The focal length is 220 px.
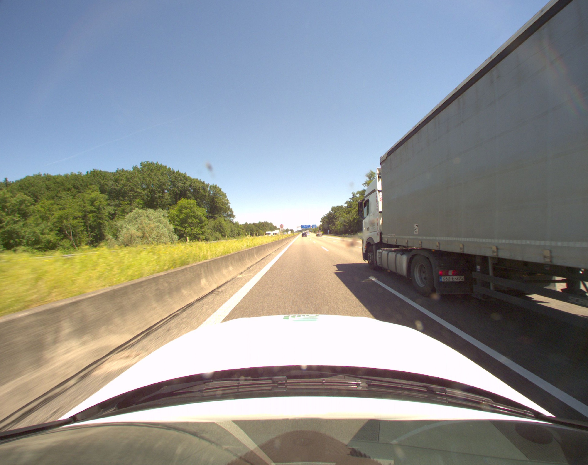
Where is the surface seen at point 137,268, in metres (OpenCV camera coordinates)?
(-3.03, 0.70, 4.15)

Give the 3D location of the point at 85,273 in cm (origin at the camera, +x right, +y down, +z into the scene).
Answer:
(-336, 66, 347)

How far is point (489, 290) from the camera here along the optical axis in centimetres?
357

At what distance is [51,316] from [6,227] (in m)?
40.8

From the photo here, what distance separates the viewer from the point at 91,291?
10.3ft

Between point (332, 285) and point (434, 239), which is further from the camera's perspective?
point (332, 285)

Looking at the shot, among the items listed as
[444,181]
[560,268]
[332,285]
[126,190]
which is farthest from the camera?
[126,190]

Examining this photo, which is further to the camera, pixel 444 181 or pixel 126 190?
pixel 126 190

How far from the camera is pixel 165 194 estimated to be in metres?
72.6

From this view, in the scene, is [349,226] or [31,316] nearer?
[31,316]

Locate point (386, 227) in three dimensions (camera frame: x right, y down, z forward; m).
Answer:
(2.93, -0.12, 7.29)

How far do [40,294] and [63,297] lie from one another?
0.25 meters

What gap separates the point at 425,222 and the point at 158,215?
57294 millimetres

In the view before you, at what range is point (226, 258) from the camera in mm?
7760

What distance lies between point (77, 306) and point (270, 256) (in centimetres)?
1311

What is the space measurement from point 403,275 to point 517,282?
290cm

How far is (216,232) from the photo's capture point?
260 ft

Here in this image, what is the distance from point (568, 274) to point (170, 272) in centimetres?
625

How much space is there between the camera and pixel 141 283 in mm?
3577

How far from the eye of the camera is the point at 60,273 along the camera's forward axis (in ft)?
10.6

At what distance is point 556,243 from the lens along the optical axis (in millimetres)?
2438

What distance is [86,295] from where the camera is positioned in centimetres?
274

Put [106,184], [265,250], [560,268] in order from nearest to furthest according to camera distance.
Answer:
[560,268]
[265,250]
[106,184]
